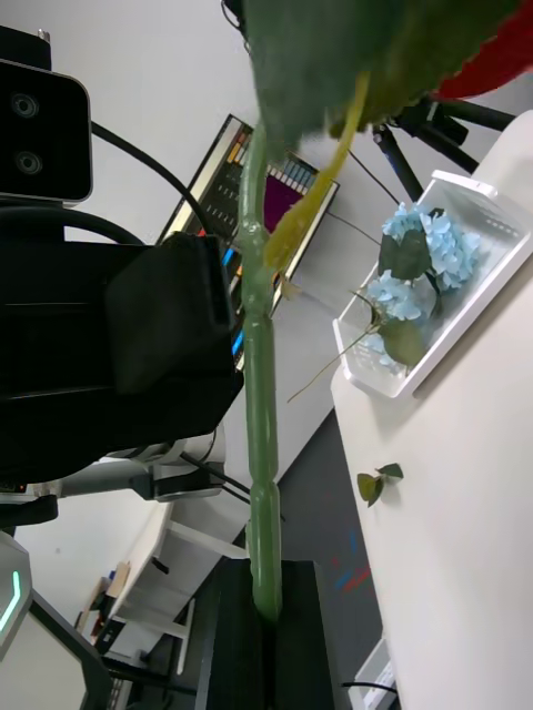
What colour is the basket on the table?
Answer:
White
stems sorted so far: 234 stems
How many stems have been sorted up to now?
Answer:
So far, 234 stems have been sorted.
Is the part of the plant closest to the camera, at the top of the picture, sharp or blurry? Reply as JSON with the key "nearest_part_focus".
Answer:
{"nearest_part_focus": "blurry"}
How far is point (419, 276) to the spot at (379, 485) (cm)?
Answer:
Approximately 35.4 centimeters
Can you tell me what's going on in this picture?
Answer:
A black gripper holds a green artificial stem in a room with robot equipment, beside a table with a container of artificial blooms and a small leafy piece on it.
